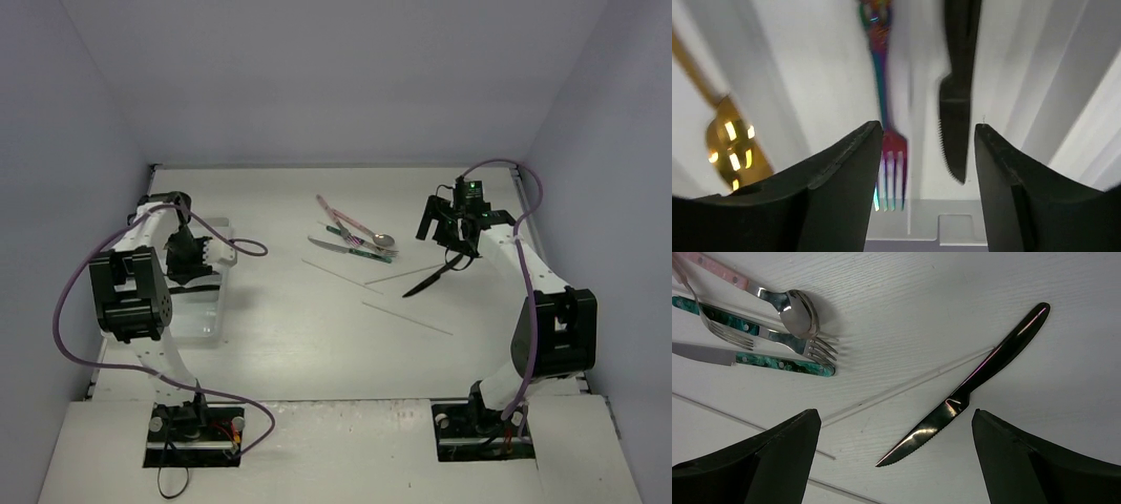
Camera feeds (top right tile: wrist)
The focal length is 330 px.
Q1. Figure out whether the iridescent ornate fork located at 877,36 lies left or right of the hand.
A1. Left

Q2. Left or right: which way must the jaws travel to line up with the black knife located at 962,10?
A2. Right

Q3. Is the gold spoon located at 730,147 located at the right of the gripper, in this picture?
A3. No

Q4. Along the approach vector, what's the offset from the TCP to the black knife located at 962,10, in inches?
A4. 1.5 inches

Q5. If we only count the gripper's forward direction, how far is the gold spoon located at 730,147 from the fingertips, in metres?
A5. 0.019 metres

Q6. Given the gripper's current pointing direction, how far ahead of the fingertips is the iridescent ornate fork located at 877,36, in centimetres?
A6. 4.0 centimetres

